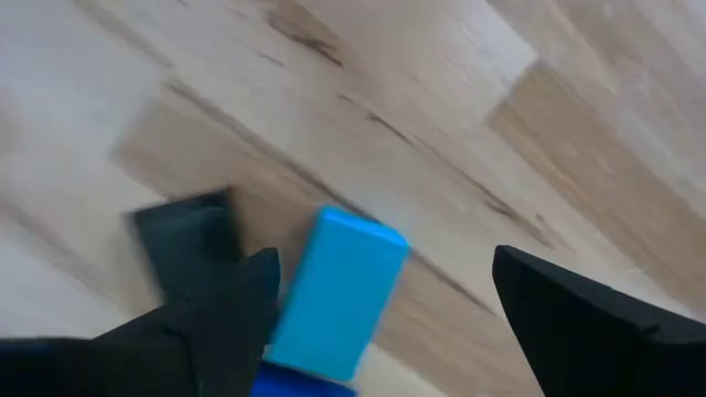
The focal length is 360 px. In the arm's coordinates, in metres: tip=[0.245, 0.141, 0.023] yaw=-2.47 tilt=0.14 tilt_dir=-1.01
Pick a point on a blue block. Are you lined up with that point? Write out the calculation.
Blue block: pixel (335, 292)
Where the gripper would land: (388, 236)
Gap right in the picture ≈ -0.020 m
Gap up in the picture ≈ -0.021 m
Picture right, in the arm's axes = (cos(yaw), sin(yaw)) = (cos(-2.47), sin(-2.47)) = (-0.783, -0.622)
Picture up, in the arm's axes = (-sin(yaw), cos(yaw)) = (0.622, -0.783)
Move = gap right * picture right + gap up * picture up = -0.020 * (-0.783, -0.622) + (-0.021) * (0.622, -0.783) = (0.003, 0.029) m
New position = tip + move = (0.245, 0.141) + (0.003, 0.029) = (0.248, 0.170) m
Distance to move = sqrt(0.003^2 + 0.029^2) = 0.029 m
Lined up (within 0.02 m)? 0.029 >= 0.02, so no
